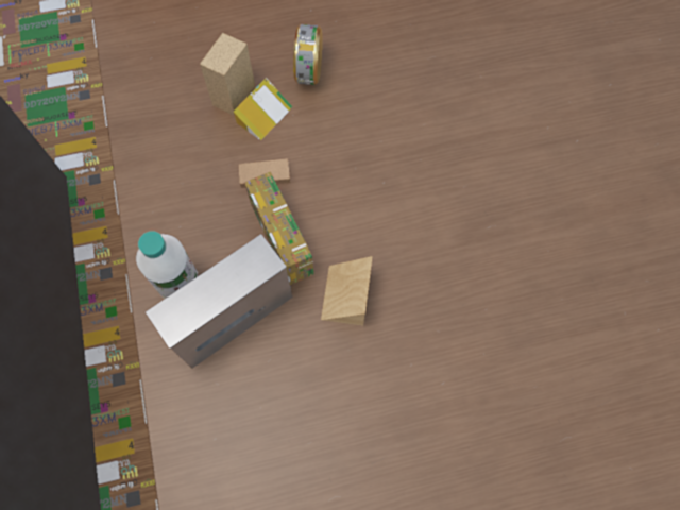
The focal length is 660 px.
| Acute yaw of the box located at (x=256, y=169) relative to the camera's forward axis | 83 degrees |
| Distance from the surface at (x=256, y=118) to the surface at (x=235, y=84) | 5.9 cm |
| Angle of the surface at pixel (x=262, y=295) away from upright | 0 degrees |
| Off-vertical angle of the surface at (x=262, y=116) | 57 degrees |
